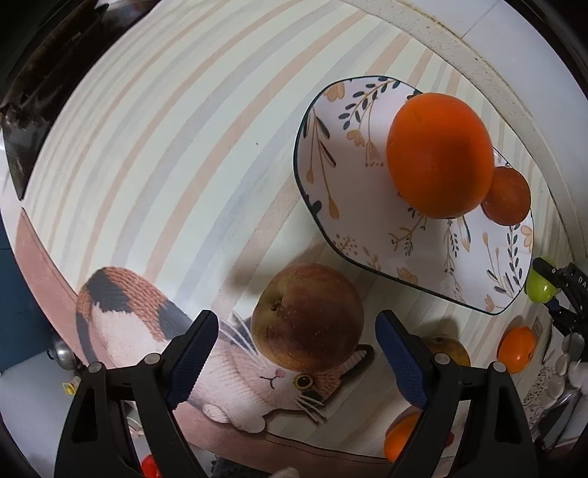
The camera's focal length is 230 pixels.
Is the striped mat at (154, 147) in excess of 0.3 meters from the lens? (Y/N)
N
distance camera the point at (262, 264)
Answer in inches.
6.3 inches
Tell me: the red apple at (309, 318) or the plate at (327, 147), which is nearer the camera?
the red apple
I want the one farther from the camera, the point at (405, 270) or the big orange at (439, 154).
the point at (405, 270)
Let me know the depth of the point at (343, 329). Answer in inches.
4.1 inches
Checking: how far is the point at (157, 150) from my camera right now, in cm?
15.2 centimeters
